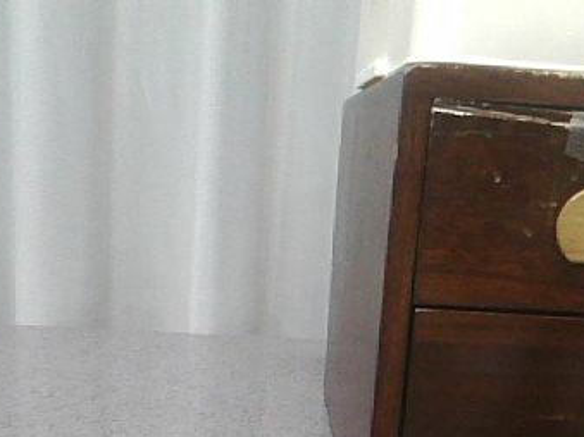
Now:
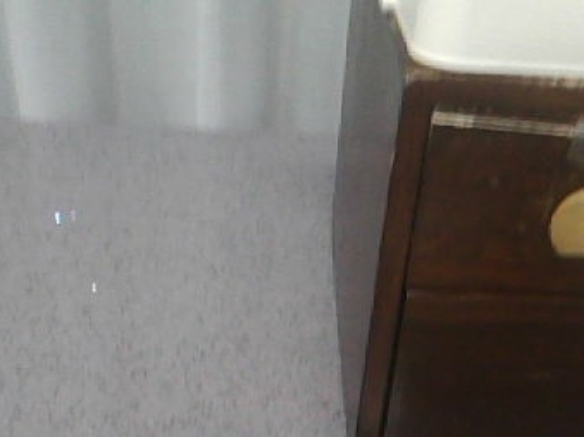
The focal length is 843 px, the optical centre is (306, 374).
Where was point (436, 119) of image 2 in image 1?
[436, 110]
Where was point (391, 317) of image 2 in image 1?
[400, 341]
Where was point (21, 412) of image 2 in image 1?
out of view
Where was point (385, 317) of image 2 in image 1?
[393, 341]
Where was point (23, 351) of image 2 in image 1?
out of view
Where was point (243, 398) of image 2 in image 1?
out of view
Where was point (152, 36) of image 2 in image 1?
[150, 247]
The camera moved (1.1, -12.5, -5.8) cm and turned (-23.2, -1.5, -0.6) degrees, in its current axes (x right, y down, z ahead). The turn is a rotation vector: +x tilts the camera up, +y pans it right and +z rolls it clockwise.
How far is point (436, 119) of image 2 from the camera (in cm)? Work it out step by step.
In image 1: (436, 110)
Lens distortion: small
With the camera's turn undone = (436, 110) rotated by (23.2, 1.5, 0.6) degrees = (501, -349)
Parallax in y = -349 − 119 = -468 px
Pixels from centre = -349 − 374 = -723 px
Depth = (focal length × move down − pixels from centre × move ahead) / parallax = (843 × (-12.5) − (-723) × (-5.8)) / (-468) = (-10537.5 − 4193.4) / (-468) = -14730.9 / (-468) = 31.5 cm
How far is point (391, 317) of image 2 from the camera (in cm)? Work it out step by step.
In image 1: (400, 341)
Lens distortion: small
With the camera's turn undone = (400, 341) rotated by (23.2, 1.5, 0.6) degrees = (436, -27)
Parallax in y = -27 − 317 = -344 px
Pixels from centre = -27 − 374 = -401 px
Depth = (focal length × move down − pixels from centre × move ahead) / parallax = (843 × (-12.5) − (-401) × (-5.8)) / (-344) = (-10537.5 − 2325.8) / (-344) = -12863.3 / (-344) = 37.4 cm
